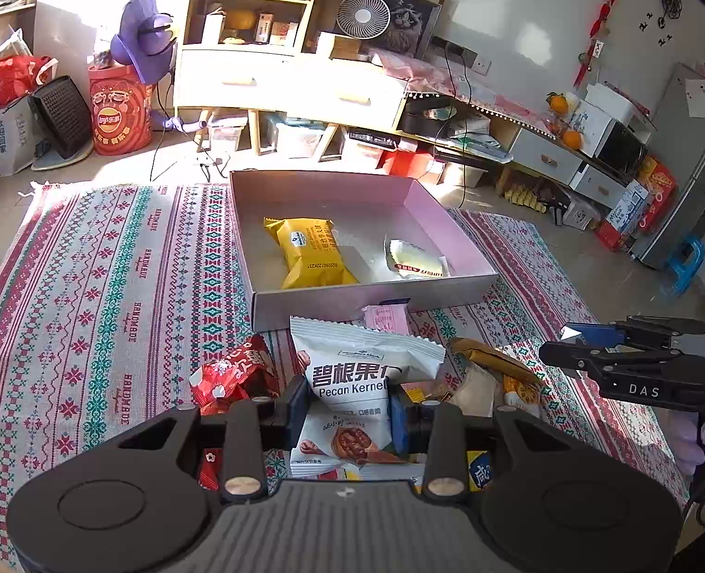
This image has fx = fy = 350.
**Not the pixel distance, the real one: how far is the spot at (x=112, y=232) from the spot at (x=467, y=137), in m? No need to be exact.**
Roughly 1.28 metres.

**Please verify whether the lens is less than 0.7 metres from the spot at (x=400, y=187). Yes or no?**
Yes.

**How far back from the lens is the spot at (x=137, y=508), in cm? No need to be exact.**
Roughly 4 centimetres.

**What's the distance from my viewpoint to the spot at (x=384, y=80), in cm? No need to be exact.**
Roughly 103 centimetres.

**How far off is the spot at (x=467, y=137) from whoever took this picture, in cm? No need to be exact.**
Roughly 123 centimetres.

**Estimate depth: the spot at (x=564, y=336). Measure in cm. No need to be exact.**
Roughly 25 centimetres.

